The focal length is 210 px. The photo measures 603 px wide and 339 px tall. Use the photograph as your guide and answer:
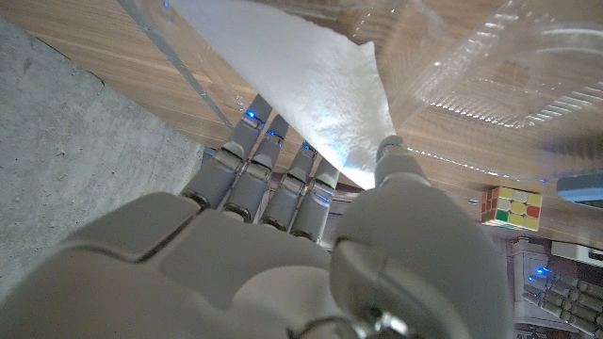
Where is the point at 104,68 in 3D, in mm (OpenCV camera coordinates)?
(-325, -164, 342)

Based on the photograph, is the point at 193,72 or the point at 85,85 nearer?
the point at 193,72

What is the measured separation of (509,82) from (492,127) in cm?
7.4

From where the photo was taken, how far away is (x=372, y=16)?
0.140 m

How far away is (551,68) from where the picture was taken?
0.144 metres

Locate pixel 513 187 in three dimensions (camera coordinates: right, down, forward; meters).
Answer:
(0.370, 0.019, 0.369)

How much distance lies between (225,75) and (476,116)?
283 mm

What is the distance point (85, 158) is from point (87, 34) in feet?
0.866

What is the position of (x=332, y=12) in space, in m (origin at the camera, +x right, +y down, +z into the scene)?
(0.020, -0.104, 0.144)

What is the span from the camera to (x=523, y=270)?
71.7 cm

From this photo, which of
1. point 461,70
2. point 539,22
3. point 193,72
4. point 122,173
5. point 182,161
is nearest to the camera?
point 539,22

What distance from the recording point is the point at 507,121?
0.678 ft

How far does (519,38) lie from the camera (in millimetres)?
131

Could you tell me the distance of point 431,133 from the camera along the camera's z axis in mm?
266

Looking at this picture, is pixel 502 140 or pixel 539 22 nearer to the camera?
pixel 539 22

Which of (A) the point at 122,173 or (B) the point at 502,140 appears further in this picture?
(A) the point at 122,173

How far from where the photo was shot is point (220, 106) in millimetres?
363

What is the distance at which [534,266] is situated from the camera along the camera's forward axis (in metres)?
0.723

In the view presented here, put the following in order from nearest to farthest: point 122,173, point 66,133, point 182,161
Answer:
point 66,133, point 122,173, point 182,161

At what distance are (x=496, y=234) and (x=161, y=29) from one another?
41.66 inches

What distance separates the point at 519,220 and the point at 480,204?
18.9 cm

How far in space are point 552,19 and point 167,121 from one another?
2.272 ft

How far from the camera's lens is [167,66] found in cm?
28.2
